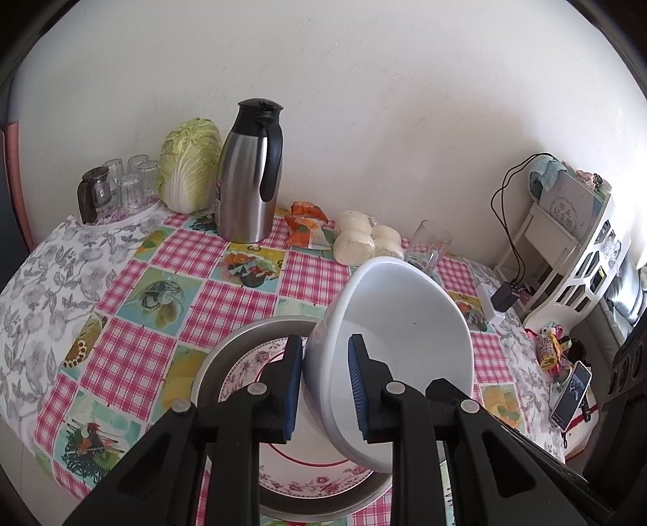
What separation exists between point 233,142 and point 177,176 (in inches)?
5.71

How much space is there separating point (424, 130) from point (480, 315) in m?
0.472

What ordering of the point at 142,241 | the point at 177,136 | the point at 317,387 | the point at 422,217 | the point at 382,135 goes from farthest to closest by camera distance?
the point at 422,217
the point at 382,135
the point at 142,241
the point at 177,136
the point at 317,387

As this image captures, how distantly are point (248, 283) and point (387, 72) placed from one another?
1.813ft

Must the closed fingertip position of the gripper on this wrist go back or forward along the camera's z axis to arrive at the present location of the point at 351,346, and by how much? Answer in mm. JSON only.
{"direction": "back", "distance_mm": 21}

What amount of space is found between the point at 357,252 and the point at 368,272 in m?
0.363

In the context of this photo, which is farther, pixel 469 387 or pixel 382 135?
pixel 382 135

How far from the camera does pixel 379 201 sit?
635 millimetres

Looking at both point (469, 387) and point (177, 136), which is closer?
point (469, 387)

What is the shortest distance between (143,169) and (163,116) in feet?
0.548

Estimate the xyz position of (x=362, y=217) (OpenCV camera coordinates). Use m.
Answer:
(0.087, -0.132, 0.526)

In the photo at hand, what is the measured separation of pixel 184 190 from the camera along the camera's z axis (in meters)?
0.429

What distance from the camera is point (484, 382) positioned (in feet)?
1.178

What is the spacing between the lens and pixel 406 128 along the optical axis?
0.500 metres

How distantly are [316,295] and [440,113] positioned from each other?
53.2cm

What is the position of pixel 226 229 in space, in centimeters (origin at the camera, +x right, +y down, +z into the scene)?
(-19.0, -9.7, 45.9)

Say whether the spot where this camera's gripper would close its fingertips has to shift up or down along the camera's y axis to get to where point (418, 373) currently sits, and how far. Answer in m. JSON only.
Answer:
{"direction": "down", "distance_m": 0.033}

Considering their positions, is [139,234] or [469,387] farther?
[139,234]

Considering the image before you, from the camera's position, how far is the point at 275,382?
0.270 ft

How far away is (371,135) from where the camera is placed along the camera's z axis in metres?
0.519

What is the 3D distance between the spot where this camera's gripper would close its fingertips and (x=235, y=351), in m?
0.156

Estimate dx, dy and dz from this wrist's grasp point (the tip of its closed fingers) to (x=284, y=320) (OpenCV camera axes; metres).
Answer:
(-0.045, 0.016, 0.163)

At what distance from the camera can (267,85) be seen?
0.436m

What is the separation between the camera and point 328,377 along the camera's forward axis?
86 mm

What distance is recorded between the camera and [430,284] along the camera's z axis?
144mm

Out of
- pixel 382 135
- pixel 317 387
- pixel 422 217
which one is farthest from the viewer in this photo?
pixel 422 217

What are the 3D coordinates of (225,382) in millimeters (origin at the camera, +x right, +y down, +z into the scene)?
(-96, 103, 217)
